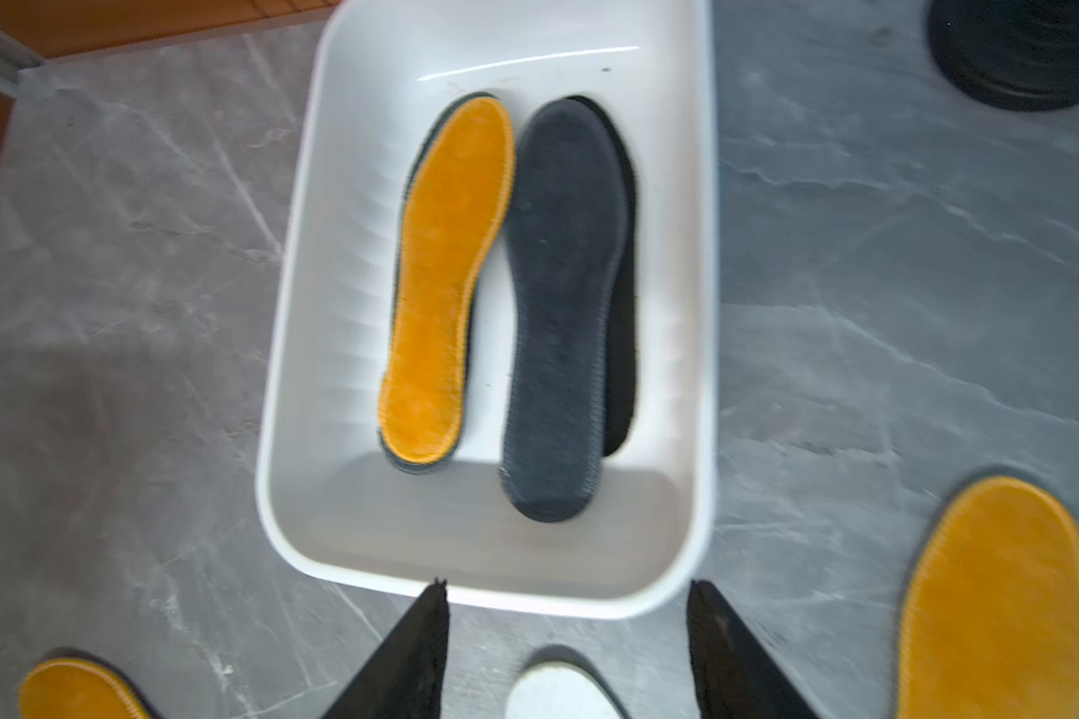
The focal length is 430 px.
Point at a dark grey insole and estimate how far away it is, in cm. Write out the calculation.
Location: (571, 218)
Edge pixels: (555, 521), (574, 99)
Size in pixels = √((574 − 555)² + (521 − 99)²) = 422 px
Actual size ≈ 26.4 cm
Depth = focal length × actual size / size in pixels = 430 × 26.4 / 422 = 26.9 cm
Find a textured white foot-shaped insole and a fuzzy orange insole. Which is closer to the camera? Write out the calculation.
Textured white foot-shaped insole: at (562, 718), depth ≈ 25.5 cm
Fuzzy orange insole: at (455, 205), depth ≈ 29.1 cm
Depths: 25.5 < 29.1
Answer: textured white foot-shaped insole
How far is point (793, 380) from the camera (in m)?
0.261
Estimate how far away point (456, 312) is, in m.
0.275
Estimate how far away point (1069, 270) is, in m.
0.241
